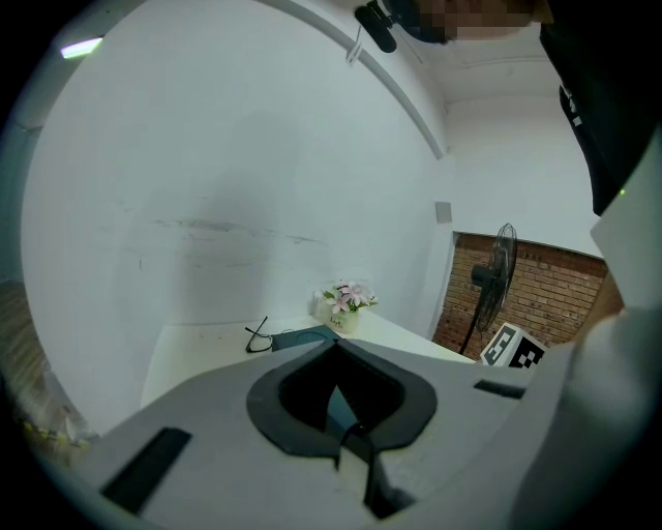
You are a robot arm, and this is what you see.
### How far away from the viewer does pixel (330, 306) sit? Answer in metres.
0.528 metres.

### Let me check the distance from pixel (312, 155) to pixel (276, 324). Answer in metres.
0.596 metres.

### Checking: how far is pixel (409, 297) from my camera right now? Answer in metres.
1.212 metres.

